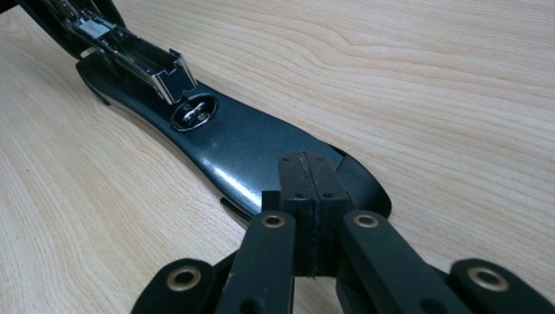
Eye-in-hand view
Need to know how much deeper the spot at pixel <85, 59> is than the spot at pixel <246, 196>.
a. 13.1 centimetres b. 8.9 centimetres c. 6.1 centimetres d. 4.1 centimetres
b
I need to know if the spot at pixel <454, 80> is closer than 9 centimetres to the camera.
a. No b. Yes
a
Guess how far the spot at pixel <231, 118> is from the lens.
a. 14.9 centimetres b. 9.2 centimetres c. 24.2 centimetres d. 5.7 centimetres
a
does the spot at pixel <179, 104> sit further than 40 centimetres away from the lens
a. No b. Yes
a
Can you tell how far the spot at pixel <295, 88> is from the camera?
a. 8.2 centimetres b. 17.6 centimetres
b
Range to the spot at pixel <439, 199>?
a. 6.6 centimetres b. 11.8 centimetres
b
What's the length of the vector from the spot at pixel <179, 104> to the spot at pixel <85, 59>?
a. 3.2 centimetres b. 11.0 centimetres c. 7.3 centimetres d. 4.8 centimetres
b
